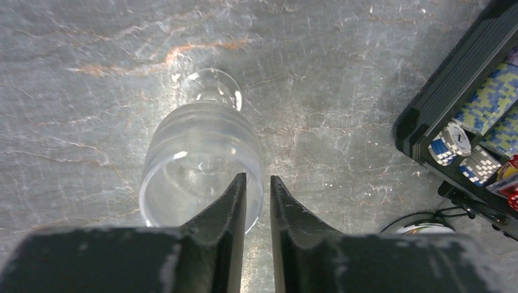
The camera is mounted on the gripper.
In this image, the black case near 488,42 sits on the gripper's right.
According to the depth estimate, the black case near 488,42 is 10.3 inches from the camera.
